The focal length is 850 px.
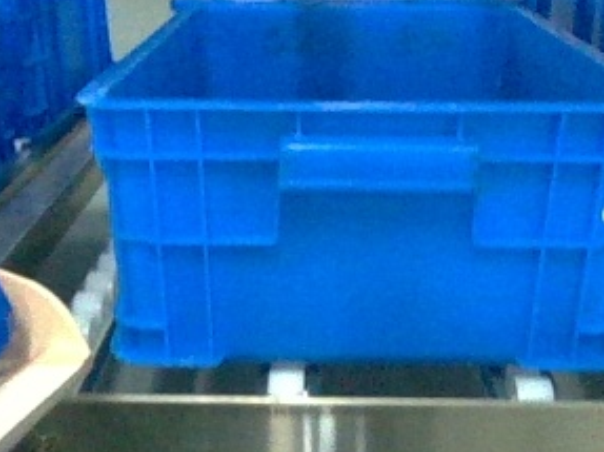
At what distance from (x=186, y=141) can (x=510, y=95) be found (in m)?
0.446

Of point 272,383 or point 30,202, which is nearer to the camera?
point 272,383

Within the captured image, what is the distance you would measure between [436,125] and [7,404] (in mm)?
251

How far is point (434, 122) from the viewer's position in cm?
43.7

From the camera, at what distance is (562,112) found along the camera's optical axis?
1.412 feet

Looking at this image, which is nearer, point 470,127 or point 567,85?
point 470,127

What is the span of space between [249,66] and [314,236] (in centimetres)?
42.0

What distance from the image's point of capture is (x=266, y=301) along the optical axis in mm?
482

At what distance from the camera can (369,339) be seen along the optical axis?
49.2 cm

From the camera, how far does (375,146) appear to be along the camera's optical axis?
1.412ft

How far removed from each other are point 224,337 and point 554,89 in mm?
337

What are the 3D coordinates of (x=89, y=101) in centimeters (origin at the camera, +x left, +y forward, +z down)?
(11.0, 44.2, -6.4)

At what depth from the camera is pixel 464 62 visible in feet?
2.780

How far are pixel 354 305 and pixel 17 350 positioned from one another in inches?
7.97

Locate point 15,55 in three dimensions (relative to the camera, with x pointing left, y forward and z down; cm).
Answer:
(30.0, 89.9, -17.8)

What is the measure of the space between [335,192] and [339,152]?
0.030m

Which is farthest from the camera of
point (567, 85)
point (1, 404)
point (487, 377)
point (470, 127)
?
point (567, 85)

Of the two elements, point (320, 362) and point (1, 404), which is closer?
point (1, 404)

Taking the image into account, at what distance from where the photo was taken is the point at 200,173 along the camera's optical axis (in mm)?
448

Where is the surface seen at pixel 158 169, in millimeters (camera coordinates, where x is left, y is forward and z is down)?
(76, 452, -29)

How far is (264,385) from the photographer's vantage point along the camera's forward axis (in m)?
0.510

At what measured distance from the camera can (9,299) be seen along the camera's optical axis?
1.173 ft

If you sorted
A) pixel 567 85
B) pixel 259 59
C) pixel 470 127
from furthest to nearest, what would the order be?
pixel 259 59 → pixel 567 85 → pixel 470 127
